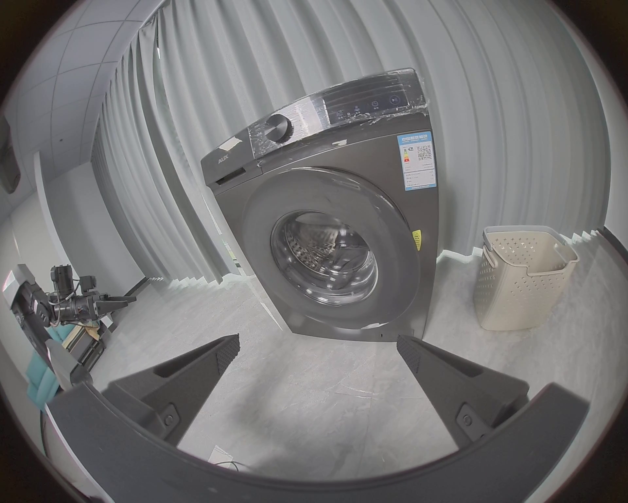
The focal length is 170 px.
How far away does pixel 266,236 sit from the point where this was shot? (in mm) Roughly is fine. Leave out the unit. 501
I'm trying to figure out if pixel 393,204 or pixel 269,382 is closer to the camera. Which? pixel 393,204
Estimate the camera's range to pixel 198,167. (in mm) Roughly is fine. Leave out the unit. 968
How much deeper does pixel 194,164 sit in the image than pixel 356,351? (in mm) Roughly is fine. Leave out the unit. 318
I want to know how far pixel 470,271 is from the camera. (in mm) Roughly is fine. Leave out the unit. 741
